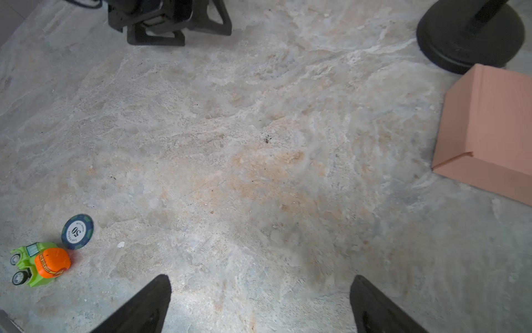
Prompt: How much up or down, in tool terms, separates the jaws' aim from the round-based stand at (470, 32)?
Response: 13.5 centimetres up.

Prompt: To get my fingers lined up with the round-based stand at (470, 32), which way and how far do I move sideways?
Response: 26.9 centimetres to the right.

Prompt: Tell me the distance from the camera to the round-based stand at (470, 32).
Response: 23.4 centimetres.

